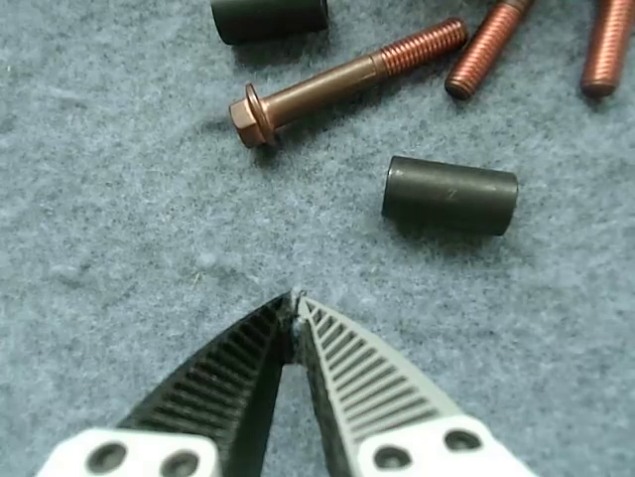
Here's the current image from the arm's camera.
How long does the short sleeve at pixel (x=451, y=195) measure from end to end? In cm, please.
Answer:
Approximately 3.4 centimeters.
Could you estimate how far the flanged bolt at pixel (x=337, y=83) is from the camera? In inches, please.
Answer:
Approximately 5.3 inches.
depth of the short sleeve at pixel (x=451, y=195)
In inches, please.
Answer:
Approximately 4.8 inches.
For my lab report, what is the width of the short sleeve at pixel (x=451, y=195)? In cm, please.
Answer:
Approximately 1.8 centimeters.
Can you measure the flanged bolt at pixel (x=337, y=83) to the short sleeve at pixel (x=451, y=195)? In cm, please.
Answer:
Approximately 4.8 centimeters.
